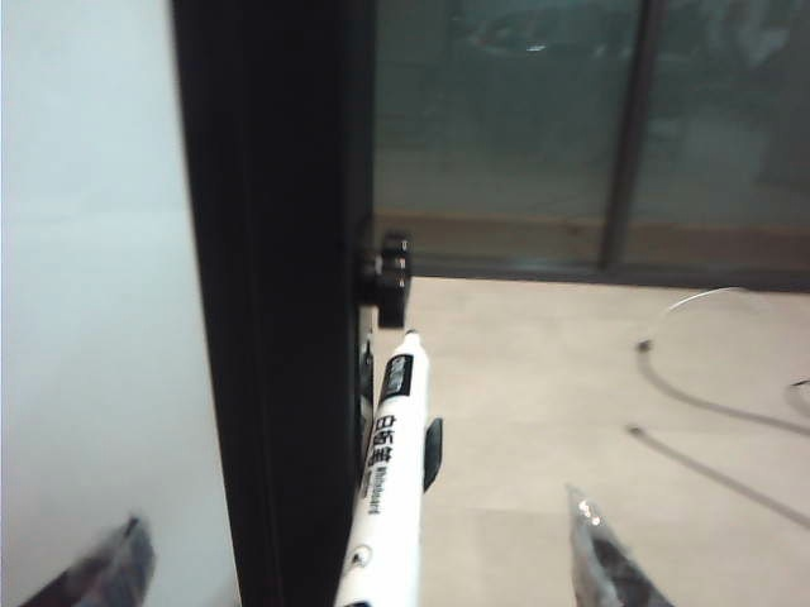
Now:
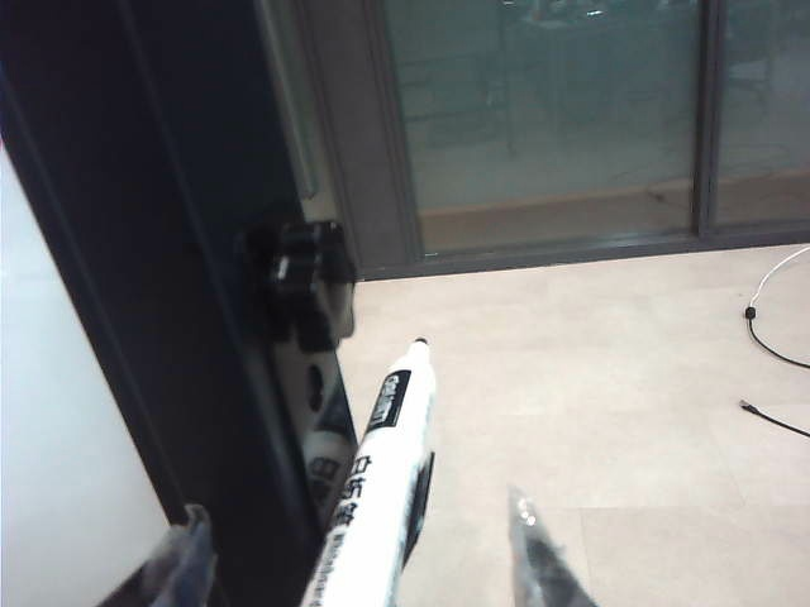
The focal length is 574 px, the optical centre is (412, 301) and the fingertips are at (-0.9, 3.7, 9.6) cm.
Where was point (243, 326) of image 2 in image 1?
[352, 302]
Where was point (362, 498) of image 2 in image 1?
[393, 445]
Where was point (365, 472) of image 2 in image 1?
[392, 426]
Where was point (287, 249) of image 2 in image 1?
[380, 252]
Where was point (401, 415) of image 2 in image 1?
[412, 388]
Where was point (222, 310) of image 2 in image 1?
[344, 289]
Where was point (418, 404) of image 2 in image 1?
[421, 382]
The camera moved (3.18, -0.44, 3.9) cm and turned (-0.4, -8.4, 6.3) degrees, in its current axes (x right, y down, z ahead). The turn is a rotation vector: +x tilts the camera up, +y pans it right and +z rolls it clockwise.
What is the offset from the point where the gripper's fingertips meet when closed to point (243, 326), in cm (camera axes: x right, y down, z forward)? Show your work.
In image 1: (352, 302)
Lens distortion: small
Corrected for the turn = (352, 302) rotated by (0.4, 8.4, -6.3) degrees = (436, 300)
Parallax in x = 436 - 243 = 193 px
Pixels from centre = 436 - 412 = 24 px
Depth = (focal length * move right - pixels from centre * move ahead) / parallax = (574 * 3.18 - 24 * 3.9) / 193 = (1825.32 - 93.6) / 193 = 1731.72 / 193 = 9.0 cm
Right of the camera = (x - centre x) * depth / focal length = (243 - 412) * 9.0 / 574 = -2.6 cm
Down from the camera = (y - centre y) * depth / focal length = (326 - 301) * 9.0 / 574 = 0.4 cm
Offset = (right, down, depth) - fingertips = (-2.6, 0.4, 9.0) - (-0.9, 3.7, 9.6) = (-1.7, -3.3, -0.6) cm
Between the fingers? no
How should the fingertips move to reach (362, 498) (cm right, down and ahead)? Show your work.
In image 1: (393, 445)
Lens distortion: small
Corrected for the turn = (393, 445) rotated by (0.4, 8.4, -6.3) degrees = (493, 438)
Parallax in x = 493 - 362 = 131 px
Pixels from centre = 493 - 412 = 81 px
Depth = (focal length * move right - pixels from centre * move ahead) / parallax = (574 * 3.18 - 81 * 3.9) / 131 = (1825.32 - 315.9) / 131 = 1509.42 / 131 = 11.5 cm
Right of the camera = (x - centre x) * depth / focal length = (362 - 412) * 11.5 / 574 = -1.0 cm
Down from the camera = (y - centre y) * depth / focal length = (498 - 301) * 11.5 / 574 = 3.9 cm
Offset = (right, down, depth) - fingertips = (-1.0, 3.9, 11.5) - (-0.9, 3.7, 9.6) = (-0.1, 0.2, 1.9) cm
Between the fingers? no
